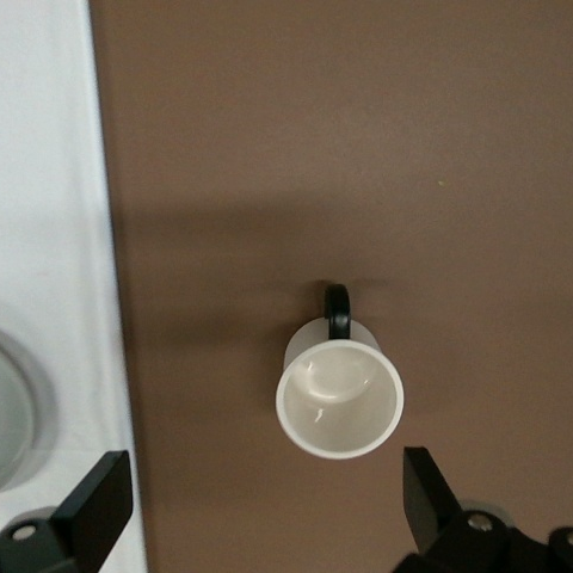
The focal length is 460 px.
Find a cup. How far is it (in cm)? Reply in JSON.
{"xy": [340, 390], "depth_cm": 41.9}
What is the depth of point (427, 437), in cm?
43.7
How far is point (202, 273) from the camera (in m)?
0.409
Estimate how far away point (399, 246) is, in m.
0.401
